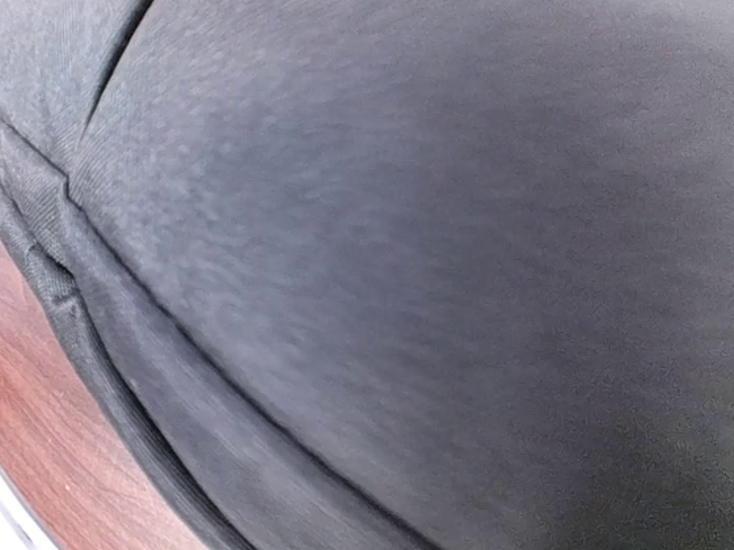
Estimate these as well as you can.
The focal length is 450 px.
- pixel x=174, y=525 distance from lens: 0.14 m
- true distance pixel x=36, y=440 to pixel x=174, y=525: 0.09 m
- distance camera to pixel x=29, y=373: 0.18 m
